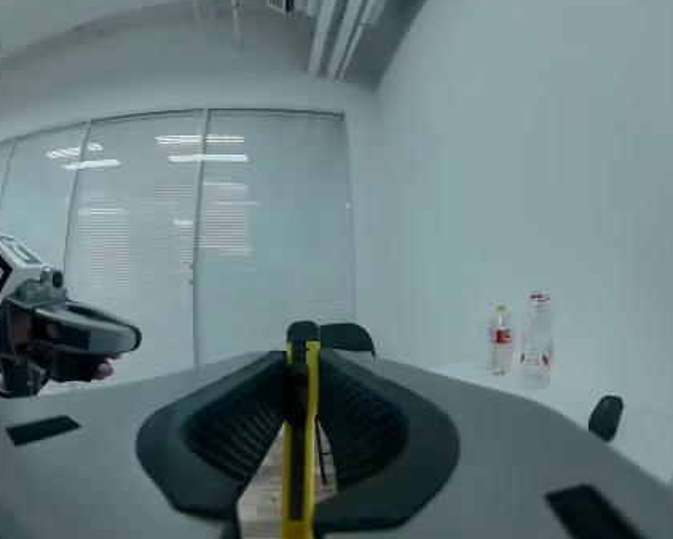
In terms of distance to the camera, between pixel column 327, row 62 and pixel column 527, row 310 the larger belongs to pixel column 327, row 62.
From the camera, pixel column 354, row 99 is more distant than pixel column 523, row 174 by 109 cm.
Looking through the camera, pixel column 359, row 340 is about 167 cm away.
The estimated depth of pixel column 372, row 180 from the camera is 181 cm.
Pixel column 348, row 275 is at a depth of 178 cm.
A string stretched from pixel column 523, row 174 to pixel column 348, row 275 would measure 126 cm.
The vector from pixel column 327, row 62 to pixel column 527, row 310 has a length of 227 cm.
